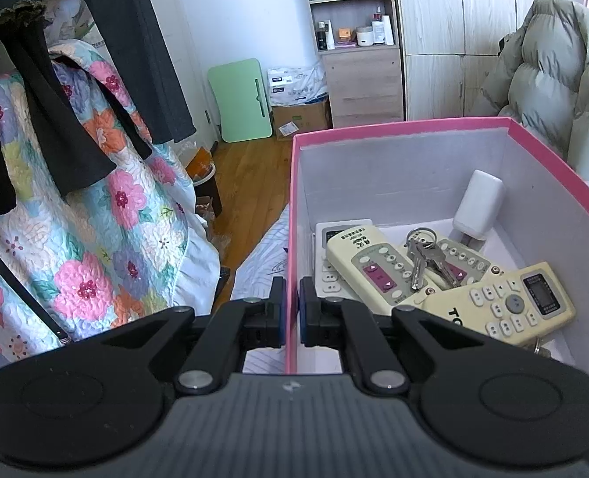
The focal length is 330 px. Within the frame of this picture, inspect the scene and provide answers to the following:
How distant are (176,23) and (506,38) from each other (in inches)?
78.14

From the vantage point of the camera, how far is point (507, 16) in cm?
125.7

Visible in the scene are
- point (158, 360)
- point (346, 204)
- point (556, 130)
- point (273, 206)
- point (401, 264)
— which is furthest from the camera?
point (273, 206)

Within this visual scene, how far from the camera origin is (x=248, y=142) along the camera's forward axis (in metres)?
2.30

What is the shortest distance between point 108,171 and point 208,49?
168.6 cm

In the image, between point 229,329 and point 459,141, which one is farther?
point 459,141

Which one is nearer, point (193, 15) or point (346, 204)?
point (346, 204)

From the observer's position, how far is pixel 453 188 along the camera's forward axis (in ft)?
0.94

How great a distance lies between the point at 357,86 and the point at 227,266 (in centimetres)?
125.3

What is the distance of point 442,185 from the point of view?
0.930 feet

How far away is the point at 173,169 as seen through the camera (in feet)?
3.33

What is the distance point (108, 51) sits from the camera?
62.2 cm

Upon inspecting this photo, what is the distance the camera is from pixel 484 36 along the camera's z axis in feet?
4.52

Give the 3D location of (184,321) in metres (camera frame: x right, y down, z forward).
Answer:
(-0.030, 0.023, 0.085)

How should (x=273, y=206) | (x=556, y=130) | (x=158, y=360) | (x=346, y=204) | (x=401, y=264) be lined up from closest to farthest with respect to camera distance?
(x=158, y=360)
(x=401, y=264)
(x=346, y=204)
(x=556, y=130)
(x=273, y=206)

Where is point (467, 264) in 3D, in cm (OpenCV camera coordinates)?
(14.4, 2.4, 24.5)

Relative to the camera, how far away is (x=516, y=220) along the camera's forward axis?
0.25 m

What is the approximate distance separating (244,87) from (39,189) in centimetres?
189.0

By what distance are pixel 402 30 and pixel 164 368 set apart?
1.92m

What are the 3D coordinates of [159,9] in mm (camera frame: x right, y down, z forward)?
(-799, -1329, 1454)

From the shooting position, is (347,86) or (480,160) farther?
(347,86)

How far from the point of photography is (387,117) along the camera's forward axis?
184.4cm

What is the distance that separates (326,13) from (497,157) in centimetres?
184.8
